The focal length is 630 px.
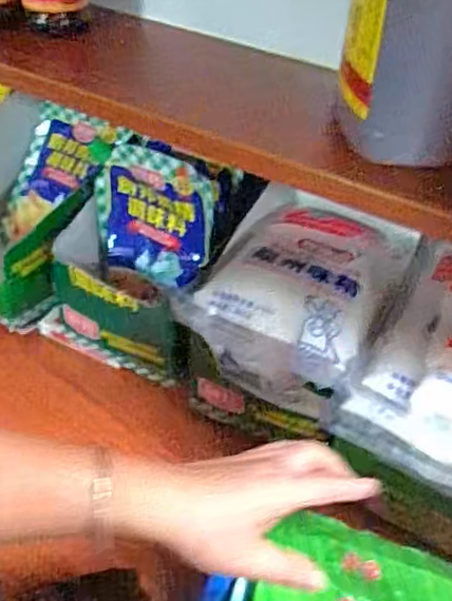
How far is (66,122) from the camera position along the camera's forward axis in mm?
739

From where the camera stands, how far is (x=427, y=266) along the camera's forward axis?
0.526 m

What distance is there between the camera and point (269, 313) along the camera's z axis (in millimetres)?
501

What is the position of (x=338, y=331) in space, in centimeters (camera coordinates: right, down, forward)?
(8.7, 2.2, 48.6)

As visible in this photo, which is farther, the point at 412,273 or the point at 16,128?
the point at 16,128

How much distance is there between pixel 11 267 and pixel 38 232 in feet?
0.142

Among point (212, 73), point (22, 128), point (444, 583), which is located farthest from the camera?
point (22, 128)

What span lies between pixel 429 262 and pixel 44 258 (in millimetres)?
365

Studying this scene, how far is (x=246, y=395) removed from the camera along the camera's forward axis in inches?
21.79

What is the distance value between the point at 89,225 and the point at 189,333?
17.6 cm

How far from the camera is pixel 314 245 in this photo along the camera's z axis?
56.5cm

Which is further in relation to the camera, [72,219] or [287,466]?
[72,219]

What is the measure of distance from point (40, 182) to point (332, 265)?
1.266ft

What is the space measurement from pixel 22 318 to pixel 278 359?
0.974 feet

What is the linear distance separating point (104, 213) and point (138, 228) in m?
0.041

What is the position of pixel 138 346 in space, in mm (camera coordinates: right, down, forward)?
(-81, 40, 605)

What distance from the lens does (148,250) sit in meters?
0.621

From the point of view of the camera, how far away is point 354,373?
466mm

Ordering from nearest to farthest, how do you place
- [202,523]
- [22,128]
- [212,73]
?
1. [202,523]
2. [212,73]
3. [22,128]

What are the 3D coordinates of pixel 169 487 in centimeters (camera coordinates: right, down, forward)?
(-3.0, 10.0, 36.3)

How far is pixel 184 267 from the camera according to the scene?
601mm

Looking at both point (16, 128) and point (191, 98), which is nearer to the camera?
point (191, 98)

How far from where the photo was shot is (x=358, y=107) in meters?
0.407
